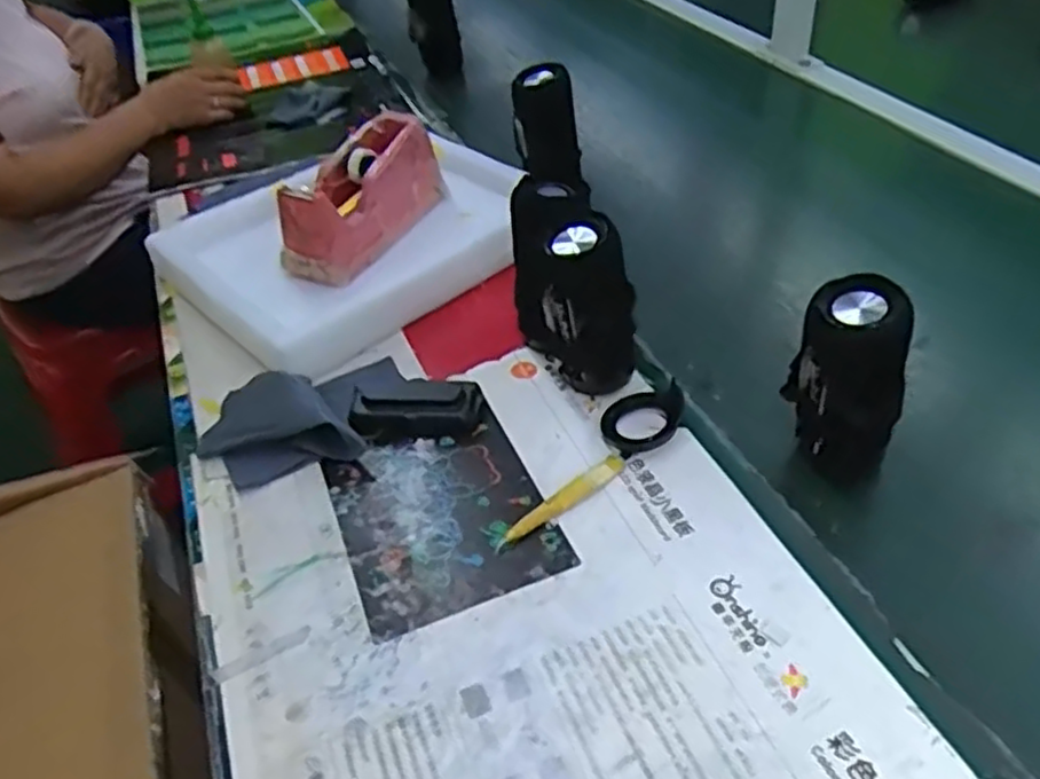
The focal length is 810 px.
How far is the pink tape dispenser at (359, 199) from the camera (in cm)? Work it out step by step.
Edge pixels: (281, 261), (433, 147)
Real size ≈ 19.7 cm
Apparent size = sqrt((433 - 281)^2 + (261 - 147)^2) = 190 px
Depth = focal length * real size / apparent size = 810 * 19.7 / 190 = 84.0 cm
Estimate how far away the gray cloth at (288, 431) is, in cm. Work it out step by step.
Edge pixels: (199, 439), (405, 381)
Real size ≈ 17.6 cm
Apparent size = sqrt((405 - 199)^2 + (439 - 381)^2) = 214 px
Depth = focal length * real size / apparent size = 810 * 17.6 / 214 = 66.6 cm
